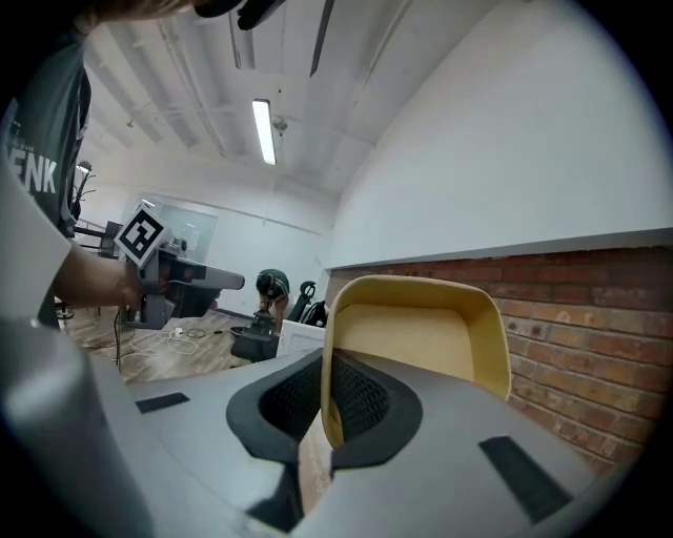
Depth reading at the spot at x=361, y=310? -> roughly 0.13 meters
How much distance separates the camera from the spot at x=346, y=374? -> roughly 0.08 meters
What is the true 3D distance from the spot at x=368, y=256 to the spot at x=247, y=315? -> roughly 2.81 meters
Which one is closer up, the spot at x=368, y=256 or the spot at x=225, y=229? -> the spot at x=368, y=256
